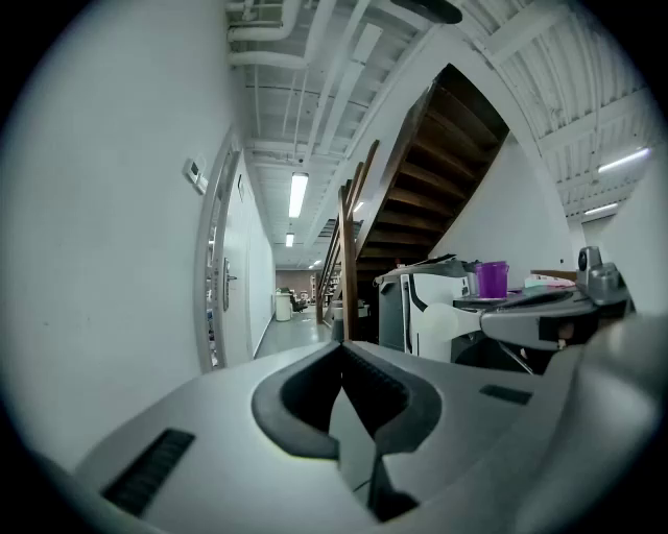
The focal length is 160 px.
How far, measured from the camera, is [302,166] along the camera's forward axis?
5.294 ft

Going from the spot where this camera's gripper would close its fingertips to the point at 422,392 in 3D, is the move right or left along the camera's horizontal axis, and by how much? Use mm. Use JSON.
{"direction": "right", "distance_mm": 24}

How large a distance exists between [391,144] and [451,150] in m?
0.644

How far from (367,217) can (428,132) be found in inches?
41.16

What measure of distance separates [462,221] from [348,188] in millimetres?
1638

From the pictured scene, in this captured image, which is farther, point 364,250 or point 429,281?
point 364,250

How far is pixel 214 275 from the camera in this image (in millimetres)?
806

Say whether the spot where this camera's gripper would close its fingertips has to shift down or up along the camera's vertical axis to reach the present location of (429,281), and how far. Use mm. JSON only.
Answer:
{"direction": "down", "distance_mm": 55}

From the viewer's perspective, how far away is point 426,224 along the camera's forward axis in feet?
6.149

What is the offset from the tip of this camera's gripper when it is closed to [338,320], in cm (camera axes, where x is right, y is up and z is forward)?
(0.2, -74.0, 205.6)

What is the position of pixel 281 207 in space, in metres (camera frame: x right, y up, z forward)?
(-1.163, 1.195, 3.022)

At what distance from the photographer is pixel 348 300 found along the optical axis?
1911 millimetres

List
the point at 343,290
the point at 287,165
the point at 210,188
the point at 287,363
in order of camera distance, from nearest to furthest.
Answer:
1. the point at 287,363
2. the point at 210,188
3. the point at 287,165
4. the point at 343,290

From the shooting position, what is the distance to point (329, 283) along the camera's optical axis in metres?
3.022

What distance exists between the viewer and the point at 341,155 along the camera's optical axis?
159.0 cm

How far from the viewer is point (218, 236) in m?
0.836

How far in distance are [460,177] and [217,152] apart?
2.333m

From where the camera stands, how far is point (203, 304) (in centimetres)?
67.6

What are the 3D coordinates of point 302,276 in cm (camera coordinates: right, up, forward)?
(-110.1, -36.5, 476.0)

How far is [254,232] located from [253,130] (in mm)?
1310

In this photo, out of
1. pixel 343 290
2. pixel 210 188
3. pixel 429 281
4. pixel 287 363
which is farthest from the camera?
pixel 343 290

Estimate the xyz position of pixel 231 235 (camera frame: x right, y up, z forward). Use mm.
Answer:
(-783, 220, 1017)

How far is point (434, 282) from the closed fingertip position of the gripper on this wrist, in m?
1.050

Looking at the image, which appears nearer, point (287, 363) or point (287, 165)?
point (287, 363)

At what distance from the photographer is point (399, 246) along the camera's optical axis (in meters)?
2.228

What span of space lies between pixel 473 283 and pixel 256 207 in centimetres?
292.6

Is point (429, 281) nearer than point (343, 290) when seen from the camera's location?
Yes
